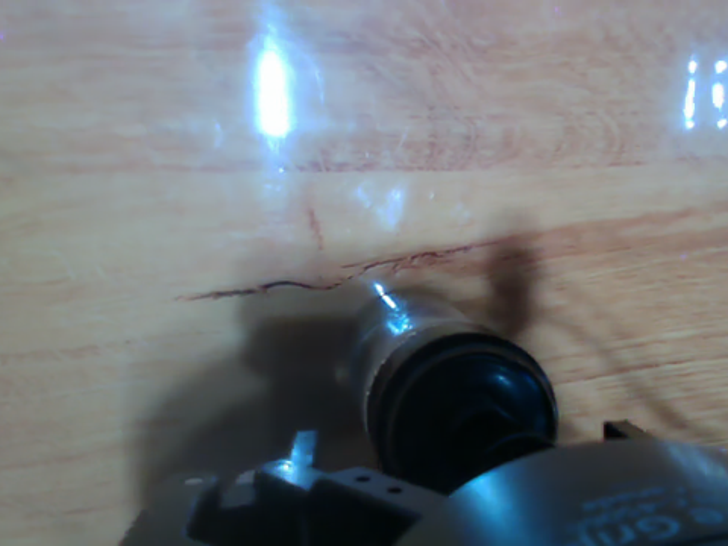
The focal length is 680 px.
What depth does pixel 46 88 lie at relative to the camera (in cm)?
30.3

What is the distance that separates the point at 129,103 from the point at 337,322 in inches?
5.49

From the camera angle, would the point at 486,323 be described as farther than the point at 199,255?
Yes

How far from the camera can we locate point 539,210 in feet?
1.11

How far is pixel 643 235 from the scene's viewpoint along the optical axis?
34.6 cm

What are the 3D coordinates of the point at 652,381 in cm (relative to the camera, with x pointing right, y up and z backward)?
(14.8, -5.6, -35.8)

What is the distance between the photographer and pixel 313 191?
324 mm

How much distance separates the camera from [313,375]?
1.103ft

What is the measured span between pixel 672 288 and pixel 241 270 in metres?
0.21

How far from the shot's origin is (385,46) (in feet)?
1.04

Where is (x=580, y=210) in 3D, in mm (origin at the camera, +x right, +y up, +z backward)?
(106, 31, -340)

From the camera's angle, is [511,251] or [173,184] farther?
[511,251]

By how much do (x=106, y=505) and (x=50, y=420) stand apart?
0.05m

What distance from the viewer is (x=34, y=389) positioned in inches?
12.62

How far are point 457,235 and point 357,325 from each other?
65 mm

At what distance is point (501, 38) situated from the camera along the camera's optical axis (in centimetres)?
32.4

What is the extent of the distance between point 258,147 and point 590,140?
6.28 inches

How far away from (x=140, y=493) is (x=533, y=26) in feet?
0.96

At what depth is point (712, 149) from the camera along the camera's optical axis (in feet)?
1.13

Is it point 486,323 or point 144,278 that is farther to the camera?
point 486,323

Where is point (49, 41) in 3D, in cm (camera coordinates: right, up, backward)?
(-13.9, 10.2, -30.0)
